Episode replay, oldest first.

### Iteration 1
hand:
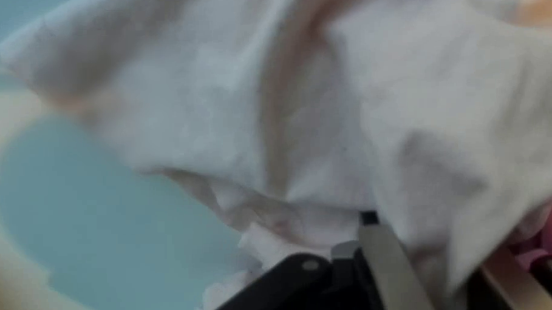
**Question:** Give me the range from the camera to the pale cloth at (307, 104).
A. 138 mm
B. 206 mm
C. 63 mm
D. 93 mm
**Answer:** A

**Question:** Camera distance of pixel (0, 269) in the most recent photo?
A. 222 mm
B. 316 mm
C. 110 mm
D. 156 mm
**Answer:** A


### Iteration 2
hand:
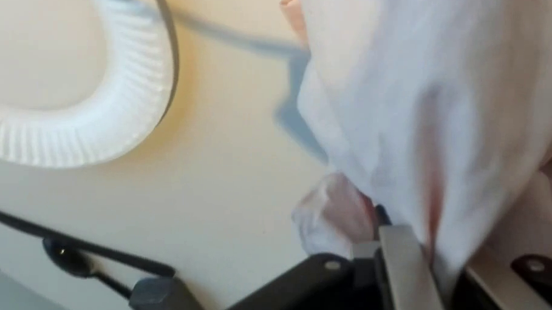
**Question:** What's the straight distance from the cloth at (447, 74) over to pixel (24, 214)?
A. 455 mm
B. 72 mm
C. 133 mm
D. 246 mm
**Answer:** A

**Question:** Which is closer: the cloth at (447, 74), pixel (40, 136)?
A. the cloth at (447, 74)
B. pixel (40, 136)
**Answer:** A

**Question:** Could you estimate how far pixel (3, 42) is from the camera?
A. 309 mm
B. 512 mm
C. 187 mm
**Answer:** A

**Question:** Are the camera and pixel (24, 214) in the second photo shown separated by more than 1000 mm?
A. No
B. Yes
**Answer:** A

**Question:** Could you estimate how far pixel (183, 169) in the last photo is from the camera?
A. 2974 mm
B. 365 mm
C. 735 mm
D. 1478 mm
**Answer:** B


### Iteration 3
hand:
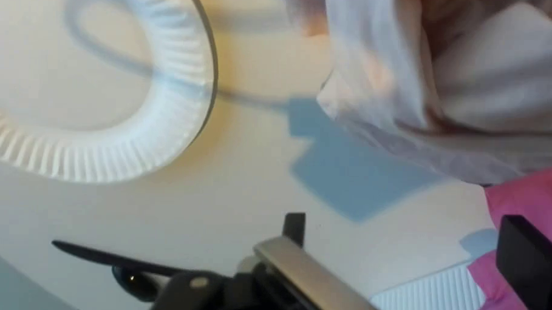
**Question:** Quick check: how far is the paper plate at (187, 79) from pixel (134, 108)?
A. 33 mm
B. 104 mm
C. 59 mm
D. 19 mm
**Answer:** C


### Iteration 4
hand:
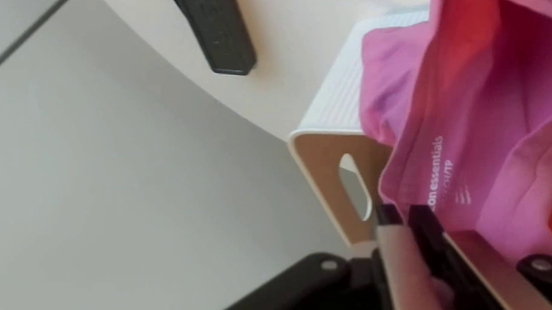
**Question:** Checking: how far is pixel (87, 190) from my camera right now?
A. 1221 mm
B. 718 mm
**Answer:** B

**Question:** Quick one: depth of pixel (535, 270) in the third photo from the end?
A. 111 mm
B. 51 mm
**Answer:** A

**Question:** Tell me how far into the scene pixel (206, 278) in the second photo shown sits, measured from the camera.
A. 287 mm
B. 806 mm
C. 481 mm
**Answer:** C

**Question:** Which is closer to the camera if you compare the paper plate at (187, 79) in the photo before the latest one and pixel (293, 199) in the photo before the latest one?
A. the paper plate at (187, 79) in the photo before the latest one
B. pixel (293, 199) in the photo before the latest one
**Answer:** A

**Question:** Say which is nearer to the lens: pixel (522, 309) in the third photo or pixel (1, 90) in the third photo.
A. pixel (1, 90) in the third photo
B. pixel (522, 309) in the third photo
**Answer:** B

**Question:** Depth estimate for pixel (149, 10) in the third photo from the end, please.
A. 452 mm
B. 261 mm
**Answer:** B

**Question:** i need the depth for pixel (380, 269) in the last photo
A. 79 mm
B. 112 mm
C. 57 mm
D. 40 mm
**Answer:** B

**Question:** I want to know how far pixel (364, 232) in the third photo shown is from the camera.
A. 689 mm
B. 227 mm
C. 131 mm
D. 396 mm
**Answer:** D

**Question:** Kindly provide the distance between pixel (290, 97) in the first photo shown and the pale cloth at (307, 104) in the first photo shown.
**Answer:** 6 mm

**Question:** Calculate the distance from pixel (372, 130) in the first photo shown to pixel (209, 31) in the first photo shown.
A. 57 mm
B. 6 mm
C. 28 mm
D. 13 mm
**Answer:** A

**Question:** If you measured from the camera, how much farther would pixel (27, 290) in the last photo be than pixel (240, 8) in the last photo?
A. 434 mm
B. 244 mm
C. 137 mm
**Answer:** C

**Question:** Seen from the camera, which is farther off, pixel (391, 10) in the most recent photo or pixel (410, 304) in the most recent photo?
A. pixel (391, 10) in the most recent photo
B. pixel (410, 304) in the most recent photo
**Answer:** A

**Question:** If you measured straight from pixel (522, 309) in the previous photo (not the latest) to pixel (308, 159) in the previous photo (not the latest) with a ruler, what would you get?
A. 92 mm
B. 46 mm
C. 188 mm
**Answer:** C

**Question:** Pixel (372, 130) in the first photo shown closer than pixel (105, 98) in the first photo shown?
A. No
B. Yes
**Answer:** B

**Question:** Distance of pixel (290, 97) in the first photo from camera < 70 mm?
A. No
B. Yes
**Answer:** A

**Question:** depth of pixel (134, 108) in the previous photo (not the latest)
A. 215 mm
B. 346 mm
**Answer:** B

